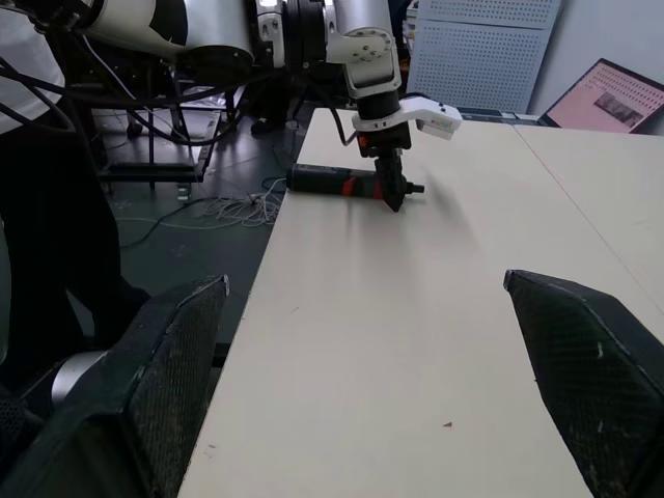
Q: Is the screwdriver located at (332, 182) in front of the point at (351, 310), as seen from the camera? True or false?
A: false
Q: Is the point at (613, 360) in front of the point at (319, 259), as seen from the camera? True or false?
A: true
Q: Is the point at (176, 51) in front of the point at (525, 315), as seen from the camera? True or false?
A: false
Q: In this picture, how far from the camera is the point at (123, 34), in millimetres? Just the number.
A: 298
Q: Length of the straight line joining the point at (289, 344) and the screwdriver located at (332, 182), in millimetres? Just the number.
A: 245
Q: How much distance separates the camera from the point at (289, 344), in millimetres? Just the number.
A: 323
